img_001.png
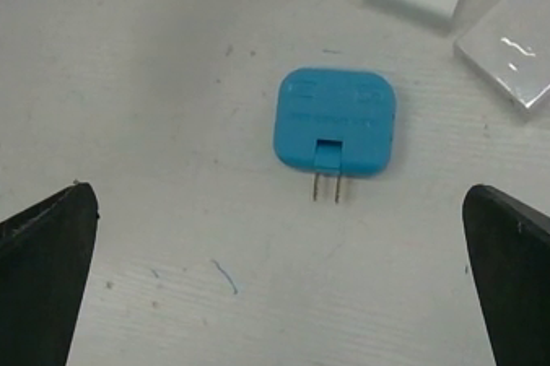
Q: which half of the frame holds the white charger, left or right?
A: right
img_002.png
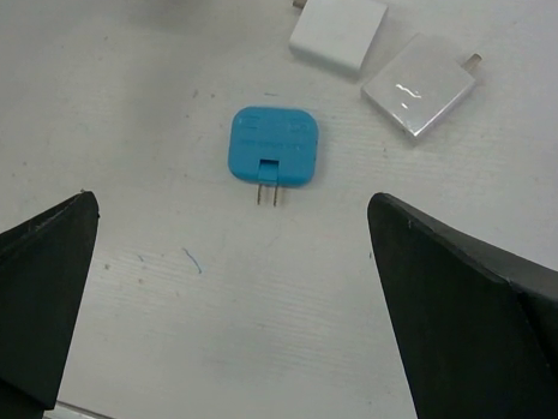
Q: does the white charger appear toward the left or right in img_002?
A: right
